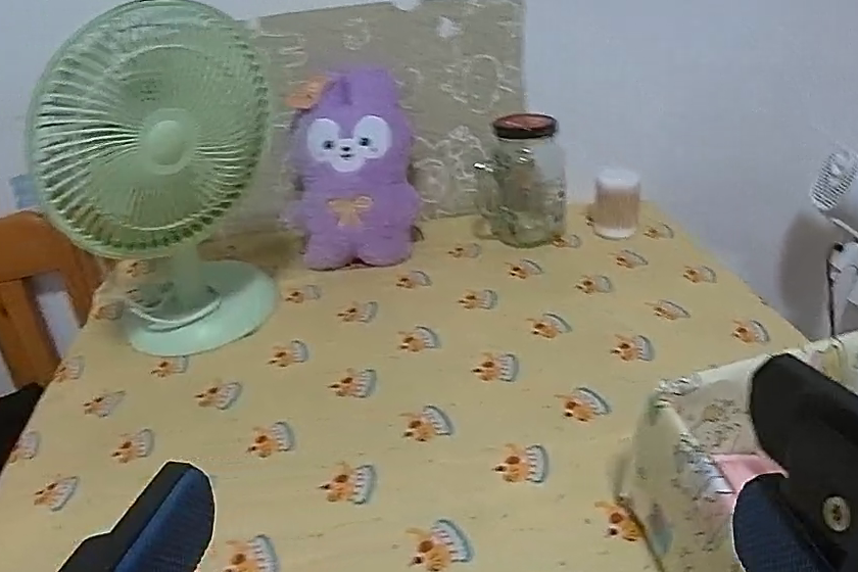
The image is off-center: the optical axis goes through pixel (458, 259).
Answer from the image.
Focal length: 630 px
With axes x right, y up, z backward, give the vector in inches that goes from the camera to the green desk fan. (-9.6, 5.0, -16.5)
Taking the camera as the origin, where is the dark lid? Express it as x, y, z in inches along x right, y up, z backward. (2.2, 7.0, -26.3)
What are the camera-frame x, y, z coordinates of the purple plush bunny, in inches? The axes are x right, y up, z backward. (-5.0, 6.1, -26.0)
